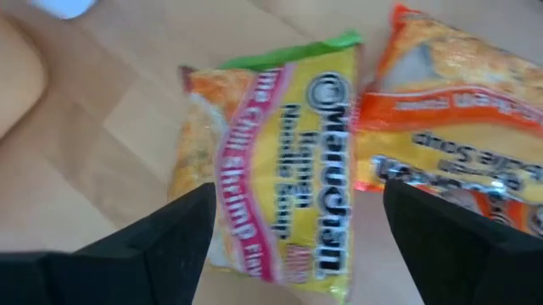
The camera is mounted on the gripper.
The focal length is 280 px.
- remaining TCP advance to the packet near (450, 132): 0.04 meters
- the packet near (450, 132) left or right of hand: right
